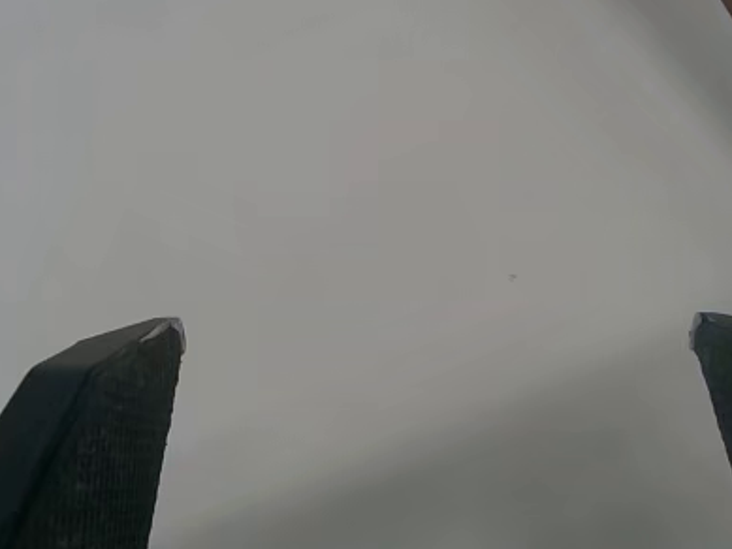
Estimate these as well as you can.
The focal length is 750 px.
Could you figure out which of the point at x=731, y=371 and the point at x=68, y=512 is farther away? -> The point at x=731, y=371.
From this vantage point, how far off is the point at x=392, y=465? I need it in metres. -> About 0.144 metres.
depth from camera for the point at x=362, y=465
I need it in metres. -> About 0.144 metres.
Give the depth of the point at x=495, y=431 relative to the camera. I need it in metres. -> About 0.146 metres.
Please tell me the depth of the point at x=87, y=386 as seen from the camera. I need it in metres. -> About 0.073 metres.
